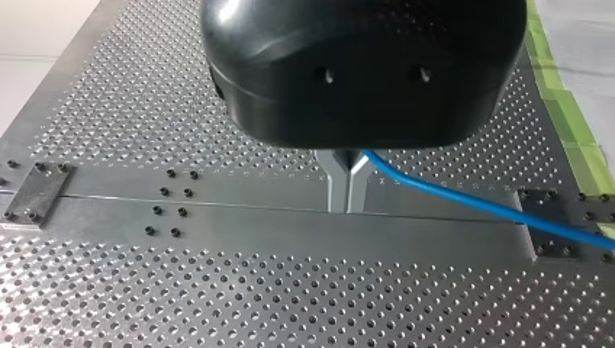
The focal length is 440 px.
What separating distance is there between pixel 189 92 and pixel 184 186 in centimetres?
19.2

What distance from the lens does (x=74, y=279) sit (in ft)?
1.58

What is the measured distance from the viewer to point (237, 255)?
0.50 meters

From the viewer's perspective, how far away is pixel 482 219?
53.9 centimetres

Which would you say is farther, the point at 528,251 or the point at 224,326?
the point at 528,251

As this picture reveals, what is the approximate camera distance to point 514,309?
0.47 metres

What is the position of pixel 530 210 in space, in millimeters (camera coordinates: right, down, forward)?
(267, 28, 543)

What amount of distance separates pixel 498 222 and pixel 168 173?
420mm

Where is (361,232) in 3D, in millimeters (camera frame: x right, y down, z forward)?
(59, 54, 524)

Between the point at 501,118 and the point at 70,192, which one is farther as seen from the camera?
the point at 501,118

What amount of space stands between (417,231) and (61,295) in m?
0.40

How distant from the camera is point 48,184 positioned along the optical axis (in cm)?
55.8

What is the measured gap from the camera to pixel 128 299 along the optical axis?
46.6 centimetres

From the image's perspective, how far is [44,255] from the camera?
19.60 inches

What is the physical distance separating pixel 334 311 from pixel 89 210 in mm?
321

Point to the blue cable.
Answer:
[464, 199]

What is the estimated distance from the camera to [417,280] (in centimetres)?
48.5
